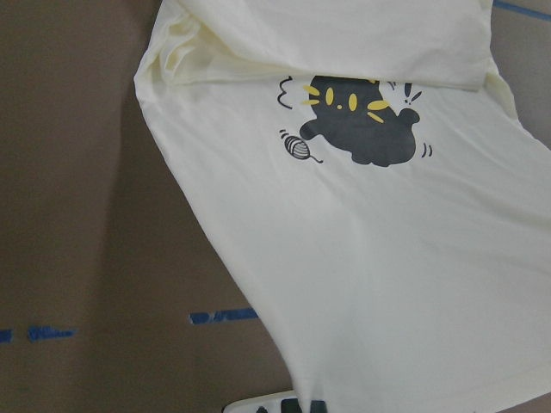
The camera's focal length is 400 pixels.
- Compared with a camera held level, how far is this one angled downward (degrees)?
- 69 deg
